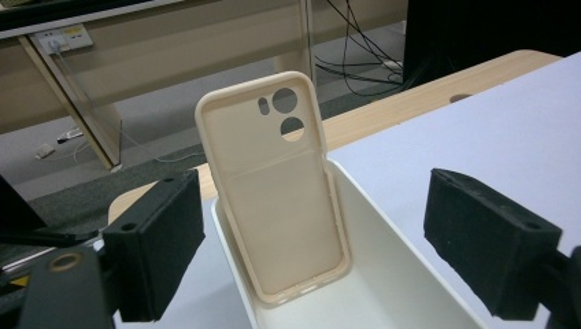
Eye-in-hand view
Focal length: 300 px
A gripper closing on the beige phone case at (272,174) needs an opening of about 8.2 cm.
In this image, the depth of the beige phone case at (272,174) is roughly 21.7 cm.
